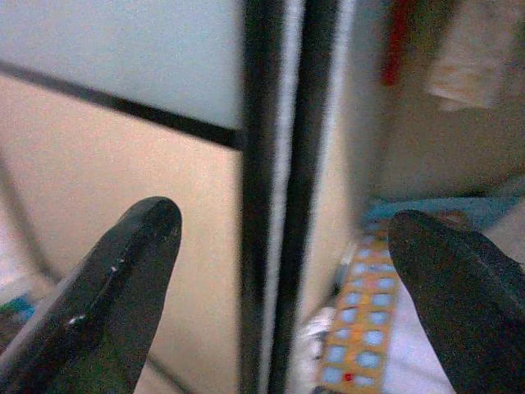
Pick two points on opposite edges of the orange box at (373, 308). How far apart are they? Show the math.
Real span ≈ 10.8 cm
Edge pixels: (336, 303), (394, 312)
Apparent span = √((394 − 336)² + (312 − 303)²) = 59 px
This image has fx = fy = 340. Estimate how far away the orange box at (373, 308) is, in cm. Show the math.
Distance from the camera = focal length × real span / apparent span = 340 × 10.8 / 59 = 62.2 cm
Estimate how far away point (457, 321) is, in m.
0.071
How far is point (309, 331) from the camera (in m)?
0.609
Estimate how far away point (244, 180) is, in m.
0.304
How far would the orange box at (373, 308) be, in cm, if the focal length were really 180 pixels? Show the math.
Distance from the camera = focal length × real span / apparent span = 180 × 10.8 / 59 = 32.9 cm
